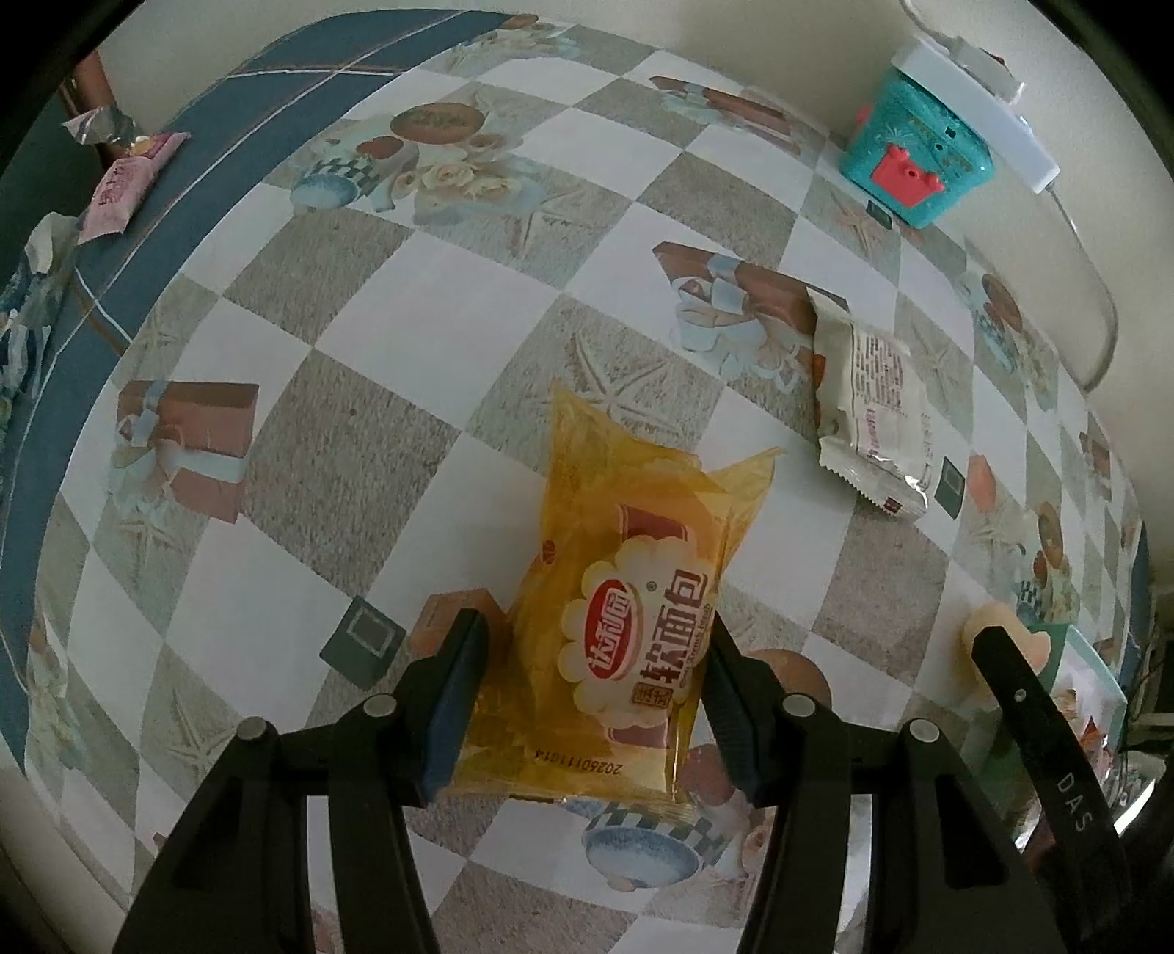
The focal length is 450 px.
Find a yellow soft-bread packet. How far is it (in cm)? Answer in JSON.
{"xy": [588, 700], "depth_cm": 8.7}
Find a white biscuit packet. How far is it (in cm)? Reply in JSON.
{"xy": [870, 392], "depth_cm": 13.8}
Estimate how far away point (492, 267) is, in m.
0.15
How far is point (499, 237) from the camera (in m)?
0.15
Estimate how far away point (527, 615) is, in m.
0.10
